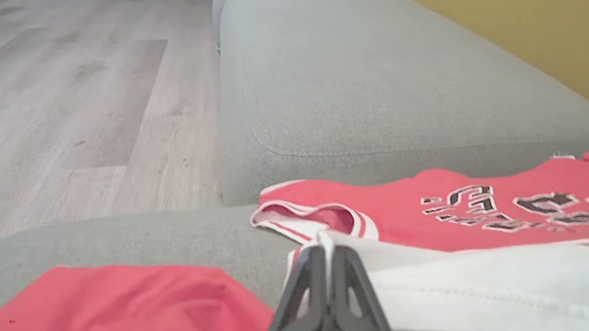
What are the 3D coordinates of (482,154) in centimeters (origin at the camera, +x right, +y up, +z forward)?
(23.7, 1.4, 55.4)

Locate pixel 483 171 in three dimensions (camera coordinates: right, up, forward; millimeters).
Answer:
(240, -7, 556)

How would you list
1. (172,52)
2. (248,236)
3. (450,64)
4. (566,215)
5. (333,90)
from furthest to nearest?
(172,52) > (450,64) > (333,90) > (248,236) > (566,215)

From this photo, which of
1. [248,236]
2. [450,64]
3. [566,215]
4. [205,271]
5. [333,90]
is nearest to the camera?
[205,271]

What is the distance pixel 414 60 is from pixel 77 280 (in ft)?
1.993

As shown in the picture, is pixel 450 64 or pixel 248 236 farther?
pixel 450 64

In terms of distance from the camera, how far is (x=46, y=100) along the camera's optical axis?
5.141 feet

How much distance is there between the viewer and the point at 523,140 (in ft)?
1.851

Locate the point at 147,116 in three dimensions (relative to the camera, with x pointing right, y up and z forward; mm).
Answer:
(-449, 145, 1442)

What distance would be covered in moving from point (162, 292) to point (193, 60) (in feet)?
6.016

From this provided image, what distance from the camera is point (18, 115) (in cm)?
145.9

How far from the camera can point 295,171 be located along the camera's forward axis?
20.83 inches

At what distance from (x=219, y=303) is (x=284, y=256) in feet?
0.379

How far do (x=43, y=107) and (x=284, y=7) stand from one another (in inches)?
35.79

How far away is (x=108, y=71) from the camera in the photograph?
182.5 cm

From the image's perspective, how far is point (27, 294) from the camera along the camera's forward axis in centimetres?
24.6

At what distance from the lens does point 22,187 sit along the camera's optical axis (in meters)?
1.091

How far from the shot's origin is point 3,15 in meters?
2.680

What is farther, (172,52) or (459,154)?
(172,52)

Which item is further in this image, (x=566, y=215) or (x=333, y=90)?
(x=333, y=90)

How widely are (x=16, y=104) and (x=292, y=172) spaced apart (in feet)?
4.481

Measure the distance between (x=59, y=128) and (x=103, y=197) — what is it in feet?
1.437

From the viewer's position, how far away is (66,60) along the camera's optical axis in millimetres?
1938
